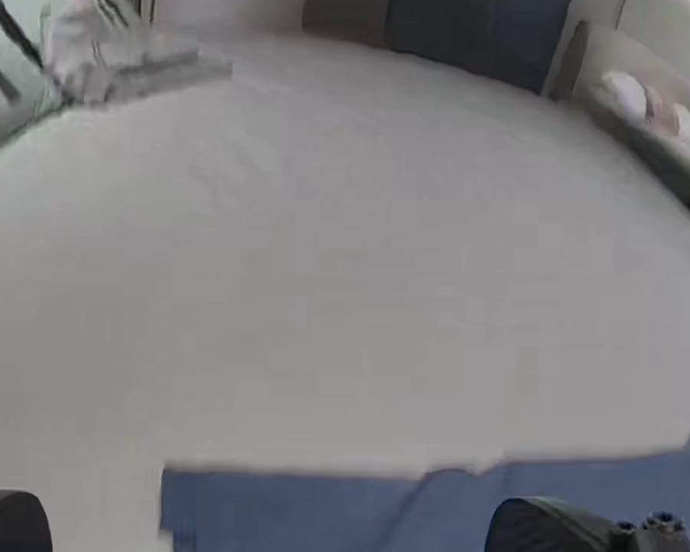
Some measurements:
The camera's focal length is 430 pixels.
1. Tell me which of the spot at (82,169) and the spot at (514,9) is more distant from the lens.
the spot at (514,9)
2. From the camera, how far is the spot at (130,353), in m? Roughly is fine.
0.27 m
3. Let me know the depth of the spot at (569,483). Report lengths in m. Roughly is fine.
0.27 m
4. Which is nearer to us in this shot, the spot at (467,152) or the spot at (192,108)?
the spot at (192,108)
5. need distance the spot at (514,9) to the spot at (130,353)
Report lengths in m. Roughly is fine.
3.18 m
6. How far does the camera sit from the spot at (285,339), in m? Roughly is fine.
0.32 m
